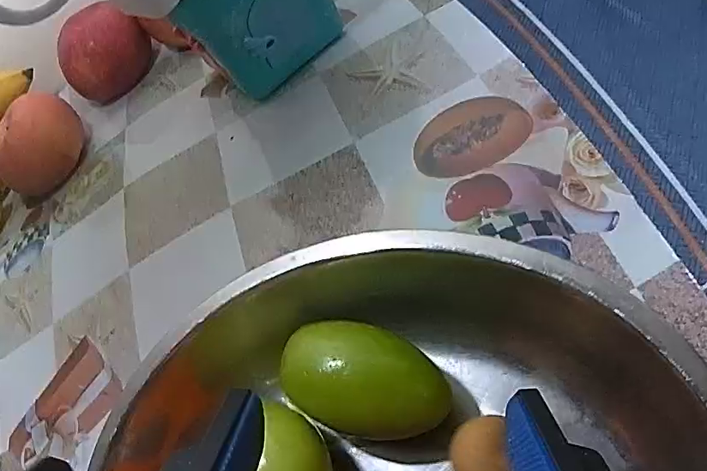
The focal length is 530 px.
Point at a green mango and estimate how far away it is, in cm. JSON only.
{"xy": [356, 378], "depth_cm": 15.4}
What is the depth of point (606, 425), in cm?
14.9
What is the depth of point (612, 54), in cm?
21.3
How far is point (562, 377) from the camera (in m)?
0.158
